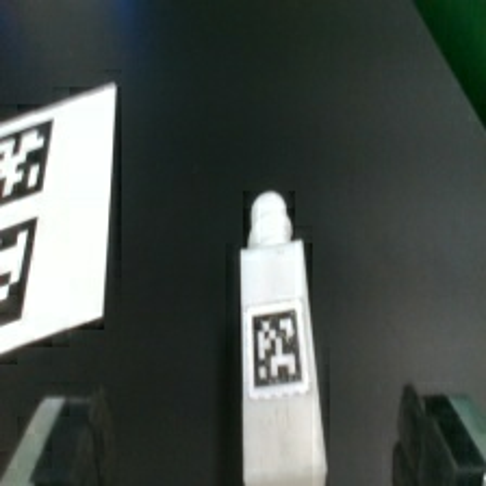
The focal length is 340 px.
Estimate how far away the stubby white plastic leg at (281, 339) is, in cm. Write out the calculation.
Real size ≈ 2.8 cm
Opposite edges: (244, 340), (311, 339)
Size in pixels = √((311 − 244)² + (340 − 339)²) = 67 px
Depth = focal length × real size ÷ size in pixels = 340 × 2.8 ÷ 67 = 14.2 cm
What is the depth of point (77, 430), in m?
0.072
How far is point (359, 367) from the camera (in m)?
0.170
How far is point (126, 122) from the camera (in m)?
0.267
